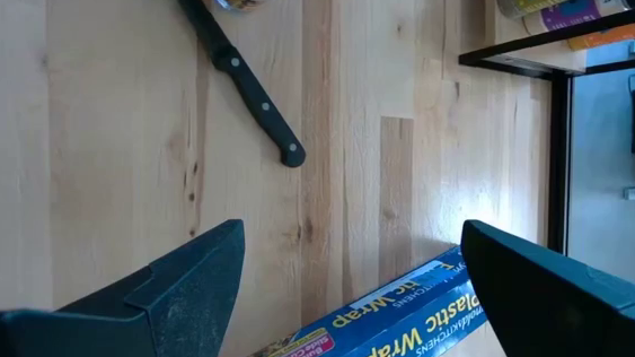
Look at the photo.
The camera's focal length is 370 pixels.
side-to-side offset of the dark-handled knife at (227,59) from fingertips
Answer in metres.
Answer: 0.079 metres left.
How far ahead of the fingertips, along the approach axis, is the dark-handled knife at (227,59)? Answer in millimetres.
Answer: 183 millimetres.
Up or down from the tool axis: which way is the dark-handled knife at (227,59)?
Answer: Up.
